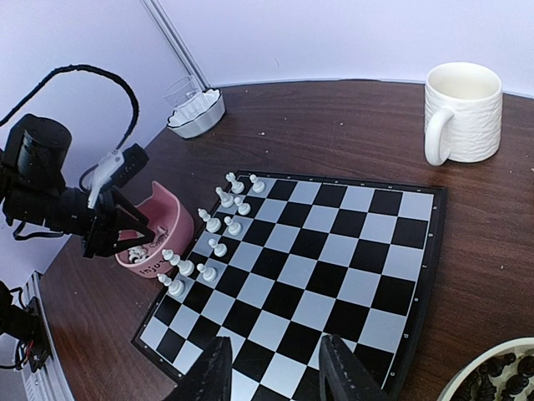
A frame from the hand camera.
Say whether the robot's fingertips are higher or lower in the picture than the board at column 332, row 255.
Lower.
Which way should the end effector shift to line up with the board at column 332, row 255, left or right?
Right.
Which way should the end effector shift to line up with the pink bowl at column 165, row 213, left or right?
Left.
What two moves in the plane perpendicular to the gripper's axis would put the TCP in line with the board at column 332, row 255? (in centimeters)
Right by 5.6cm, then down by 6.7cm.
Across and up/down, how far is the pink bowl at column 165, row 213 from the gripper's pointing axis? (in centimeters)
Left by 16.9cm, then down by 10.5cm.
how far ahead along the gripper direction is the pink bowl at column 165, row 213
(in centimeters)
~31.7cm.
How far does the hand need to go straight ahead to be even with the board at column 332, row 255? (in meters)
~0.156m.
